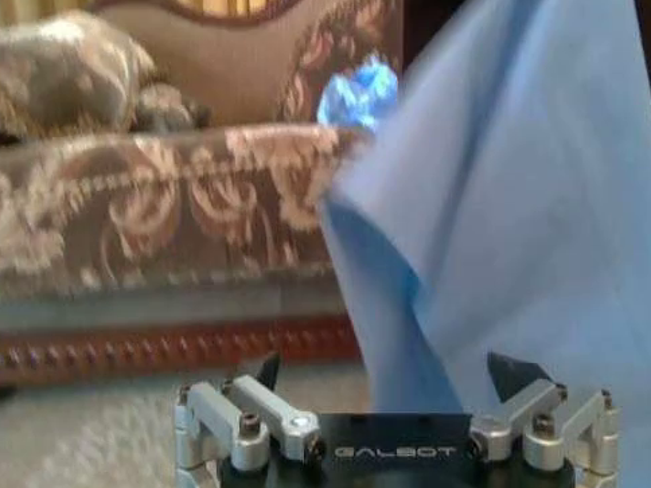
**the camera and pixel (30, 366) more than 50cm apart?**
Yes.

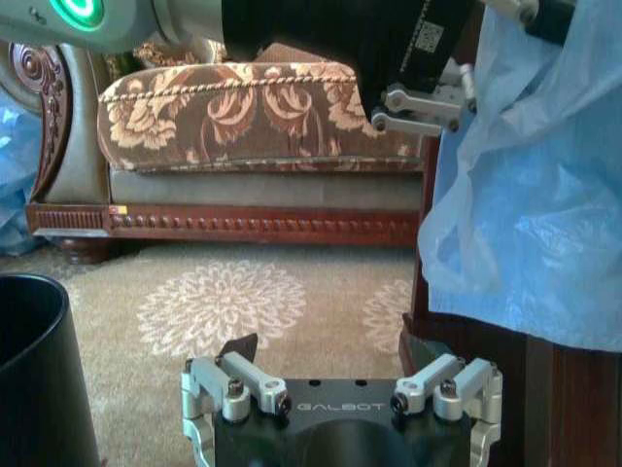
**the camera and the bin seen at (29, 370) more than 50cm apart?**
No.

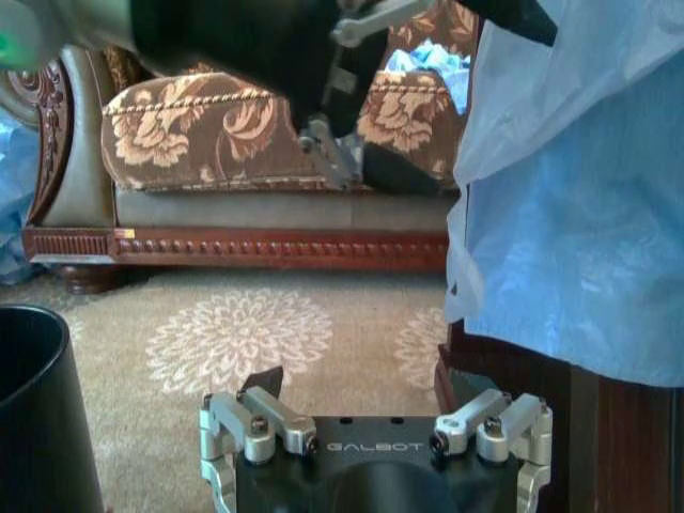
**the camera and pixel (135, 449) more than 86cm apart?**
No.

